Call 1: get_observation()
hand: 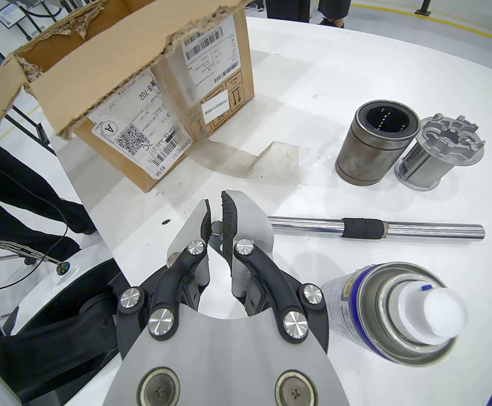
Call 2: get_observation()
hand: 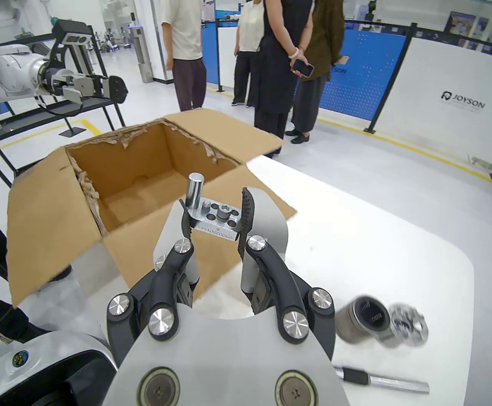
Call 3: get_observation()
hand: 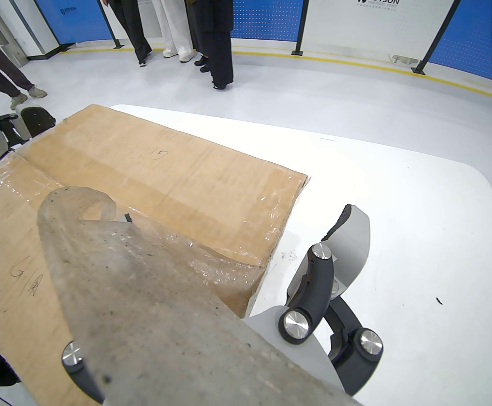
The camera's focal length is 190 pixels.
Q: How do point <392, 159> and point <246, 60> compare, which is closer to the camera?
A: point <392, 159>
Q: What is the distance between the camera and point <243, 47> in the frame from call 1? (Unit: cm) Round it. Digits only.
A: 23
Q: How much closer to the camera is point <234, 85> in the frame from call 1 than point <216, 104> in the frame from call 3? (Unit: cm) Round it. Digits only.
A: 144
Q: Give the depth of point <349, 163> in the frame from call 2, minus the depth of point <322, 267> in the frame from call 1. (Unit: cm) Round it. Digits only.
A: 163
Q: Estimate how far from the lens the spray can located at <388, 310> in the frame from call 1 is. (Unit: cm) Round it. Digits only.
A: 7
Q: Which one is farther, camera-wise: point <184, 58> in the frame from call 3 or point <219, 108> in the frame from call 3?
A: point <184, 58> in the frame from call 3
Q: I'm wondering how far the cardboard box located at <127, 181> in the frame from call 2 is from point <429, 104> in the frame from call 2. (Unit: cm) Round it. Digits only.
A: 297
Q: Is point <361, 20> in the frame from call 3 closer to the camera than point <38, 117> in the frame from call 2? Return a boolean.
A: False
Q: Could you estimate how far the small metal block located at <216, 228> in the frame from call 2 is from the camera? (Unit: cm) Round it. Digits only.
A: 12
